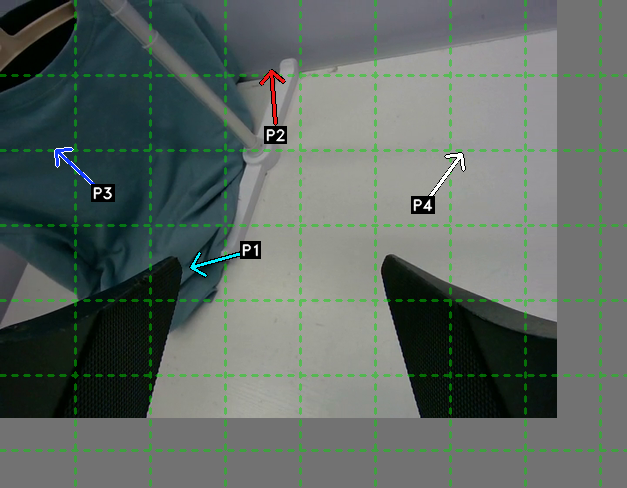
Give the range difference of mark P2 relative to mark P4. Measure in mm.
Mark P2 sits 220 millimetres further back.
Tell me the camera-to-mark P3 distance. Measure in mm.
Somewhere near 484 millimetres.
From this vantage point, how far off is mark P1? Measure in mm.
The depth is 505 millimetres.
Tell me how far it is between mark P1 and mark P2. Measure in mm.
That's roughly 405 millimetres.
